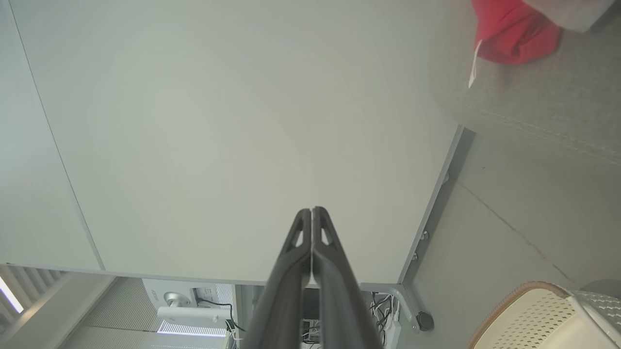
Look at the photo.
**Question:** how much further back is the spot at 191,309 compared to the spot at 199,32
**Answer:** 0.738 metres

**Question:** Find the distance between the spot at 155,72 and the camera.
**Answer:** 0.594 metres

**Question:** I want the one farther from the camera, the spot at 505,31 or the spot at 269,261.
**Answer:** the spot at 269,261

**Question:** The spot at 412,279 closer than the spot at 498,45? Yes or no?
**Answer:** no

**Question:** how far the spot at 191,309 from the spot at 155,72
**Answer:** 1.217 metres

